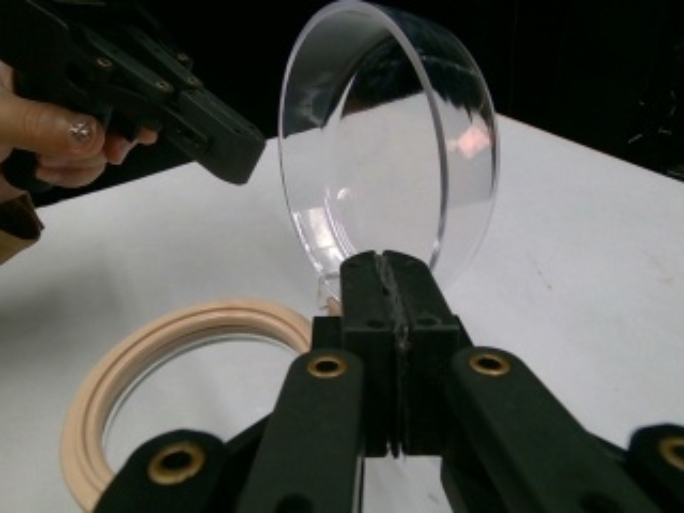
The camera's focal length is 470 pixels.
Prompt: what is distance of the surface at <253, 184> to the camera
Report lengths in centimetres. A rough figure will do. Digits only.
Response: 41

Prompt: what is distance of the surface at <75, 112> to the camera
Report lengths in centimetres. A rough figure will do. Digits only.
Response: 19

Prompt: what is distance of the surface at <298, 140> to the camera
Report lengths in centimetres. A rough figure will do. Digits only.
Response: 22

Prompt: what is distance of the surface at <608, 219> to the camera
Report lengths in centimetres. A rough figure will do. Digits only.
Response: 34

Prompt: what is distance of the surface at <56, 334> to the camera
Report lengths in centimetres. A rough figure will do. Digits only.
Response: 28

